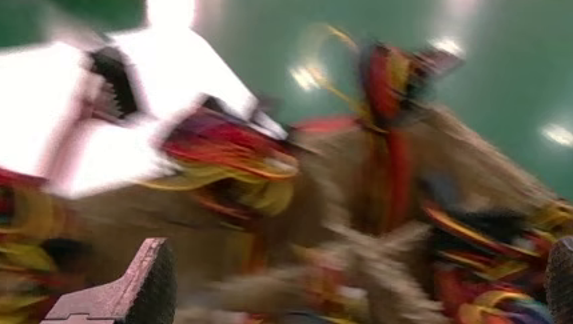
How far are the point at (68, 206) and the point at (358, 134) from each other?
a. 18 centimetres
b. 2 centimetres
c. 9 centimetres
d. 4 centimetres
a.
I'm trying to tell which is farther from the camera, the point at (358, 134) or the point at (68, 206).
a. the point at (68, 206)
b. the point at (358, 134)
b.
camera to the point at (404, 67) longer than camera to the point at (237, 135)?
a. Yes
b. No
a.
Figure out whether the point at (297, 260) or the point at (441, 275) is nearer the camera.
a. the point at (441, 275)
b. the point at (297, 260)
a.
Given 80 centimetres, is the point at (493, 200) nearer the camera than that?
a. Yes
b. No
a.
